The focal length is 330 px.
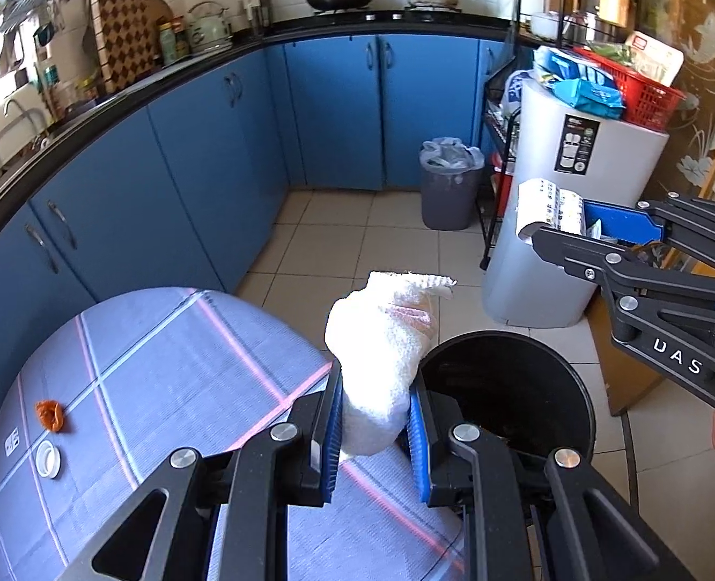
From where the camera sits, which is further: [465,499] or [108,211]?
[108,211]

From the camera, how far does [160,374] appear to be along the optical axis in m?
0.269

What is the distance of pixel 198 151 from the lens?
80.2cm

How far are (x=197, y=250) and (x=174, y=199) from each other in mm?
180

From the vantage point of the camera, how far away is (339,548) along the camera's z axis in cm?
17.0

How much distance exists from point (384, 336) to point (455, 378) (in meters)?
0.338

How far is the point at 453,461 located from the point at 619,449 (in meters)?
0.988

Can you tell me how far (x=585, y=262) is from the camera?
0.116m

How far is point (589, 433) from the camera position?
0.254 m

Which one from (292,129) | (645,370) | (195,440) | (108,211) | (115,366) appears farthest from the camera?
(292,129)

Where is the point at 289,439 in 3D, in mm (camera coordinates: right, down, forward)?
(-17, 36, 73)

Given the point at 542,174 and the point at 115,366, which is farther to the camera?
the point at 542,174

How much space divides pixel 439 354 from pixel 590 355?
2.739 feet

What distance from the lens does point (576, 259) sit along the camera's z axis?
0.121 meters

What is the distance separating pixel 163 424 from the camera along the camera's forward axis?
237 millimetres

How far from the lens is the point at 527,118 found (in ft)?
1.907

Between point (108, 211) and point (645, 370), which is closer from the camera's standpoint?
point (108, 211)

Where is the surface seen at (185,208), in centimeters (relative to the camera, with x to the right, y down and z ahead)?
(-47.0, -22.1, 79.9)

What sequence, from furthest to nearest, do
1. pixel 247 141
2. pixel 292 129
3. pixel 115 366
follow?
pixel 292 129 > pixel 247 141 > pixel 115 366

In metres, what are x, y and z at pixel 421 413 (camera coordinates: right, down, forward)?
(0.017, 0.034, 0.085)

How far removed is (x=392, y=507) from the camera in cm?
18.8

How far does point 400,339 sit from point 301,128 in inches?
55.12

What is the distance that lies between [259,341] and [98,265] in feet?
1.676
